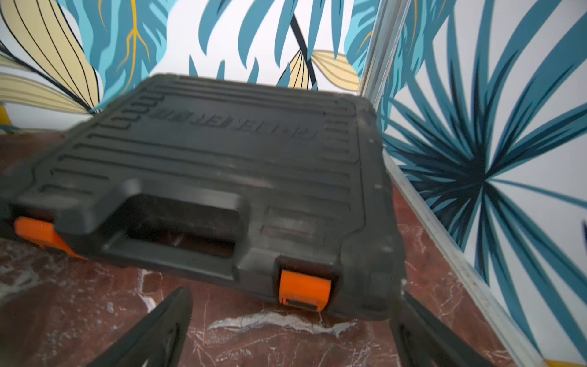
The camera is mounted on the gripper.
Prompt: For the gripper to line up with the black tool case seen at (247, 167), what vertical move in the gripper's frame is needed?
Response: 8 mm up

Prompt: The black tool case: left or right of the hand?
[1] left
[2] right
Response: [1] left

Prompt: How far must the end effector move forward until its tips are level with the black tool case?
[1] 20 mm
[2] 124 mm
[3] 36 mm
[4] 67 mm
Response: [2] 124 mm

